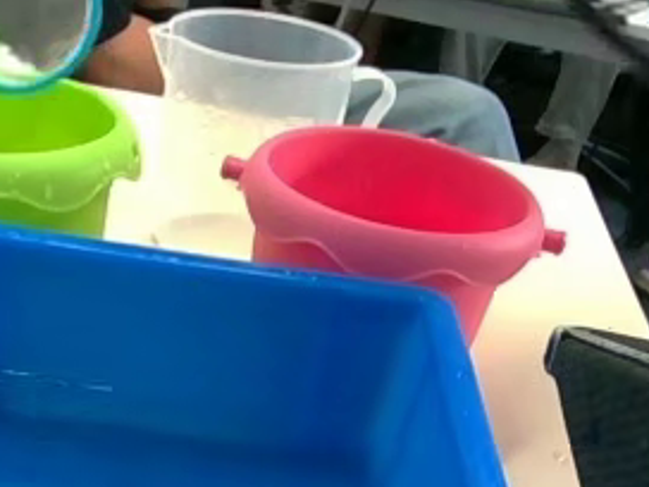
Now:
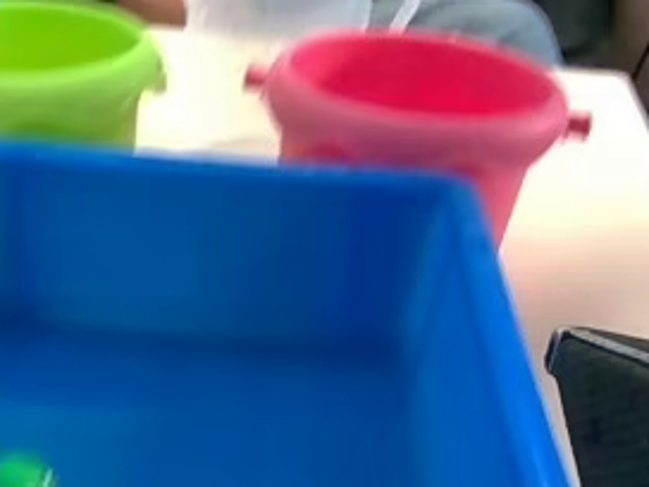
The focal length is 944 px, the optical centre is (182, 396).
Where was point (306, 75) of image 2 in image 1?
[285, 174]
